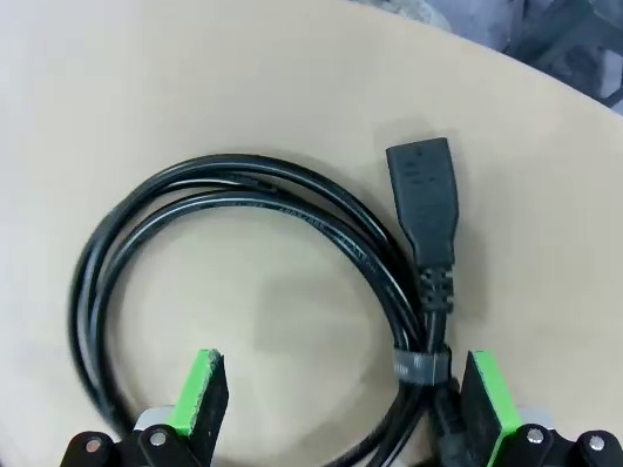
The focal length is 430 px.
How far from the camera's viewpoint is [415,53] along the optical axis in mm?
159

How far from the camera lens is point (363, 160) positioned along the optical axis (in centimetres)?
16.3

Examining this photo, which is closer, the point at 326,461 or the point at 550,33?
the point at 326,461

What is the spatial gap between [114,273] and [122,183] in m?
0.040

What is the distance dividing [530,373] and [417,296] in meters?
0.064

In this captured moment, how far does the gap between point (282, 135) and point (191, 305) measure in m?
0.080

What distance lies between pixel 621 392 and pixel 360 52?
0.628 ft

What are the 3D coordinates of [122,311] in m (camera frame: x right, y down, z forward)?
(-0.086, 0.035, 0.179)

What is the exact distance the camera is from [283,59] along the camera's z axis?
16.6 cm

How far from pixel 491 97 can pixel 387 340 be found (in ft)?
0.350

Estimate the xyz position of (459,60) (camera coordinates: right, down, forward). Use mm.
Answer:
(59, -71, 156)

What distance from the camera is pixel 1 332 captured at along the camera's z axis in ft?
0.630

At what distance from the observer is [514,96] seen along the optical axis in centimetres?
15.4

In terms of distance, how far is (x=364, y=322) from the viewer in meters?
0.164

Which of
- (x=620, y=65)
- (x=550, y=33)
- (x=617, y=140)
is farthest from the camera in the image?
(x=620, y=65)

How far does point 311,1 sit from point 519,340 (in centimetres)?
16.7

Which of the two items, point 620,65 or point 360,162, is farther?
point 620,65

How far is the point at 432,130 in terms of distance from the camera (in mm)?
159

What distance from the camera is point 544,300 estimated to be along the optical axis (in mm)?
154

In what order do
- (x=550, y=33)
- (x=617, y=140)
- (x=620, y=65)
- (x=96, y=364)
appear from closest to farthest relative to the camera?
(x=617, y=140) → (x=96, y=364) → (x=550, y=33) → (x=620, y=65)

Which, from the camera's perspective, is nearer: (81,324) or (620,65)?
(81,324)

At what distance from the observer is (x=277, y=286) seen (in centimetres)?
16.9

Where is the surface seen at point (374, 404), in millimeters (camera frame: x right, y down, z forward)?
(26, 70, 165)
